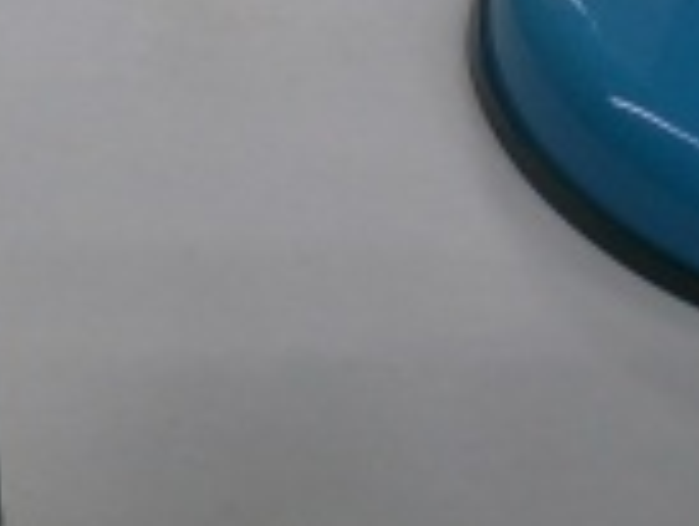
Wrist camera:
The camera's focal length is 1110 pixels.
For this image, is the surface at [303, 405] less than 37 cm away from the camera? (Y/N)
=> Y
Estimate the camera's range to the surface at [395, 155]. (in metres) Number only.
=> 0.220
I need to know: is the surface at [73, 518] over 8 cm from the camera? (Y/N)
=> Y
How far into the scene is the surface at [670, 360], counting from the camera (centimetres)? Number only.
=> 19.7
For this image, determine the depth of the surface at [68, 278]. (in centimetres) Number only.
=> 18.9
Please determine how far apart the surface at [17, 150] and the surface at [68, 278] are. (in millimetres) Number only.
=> 32
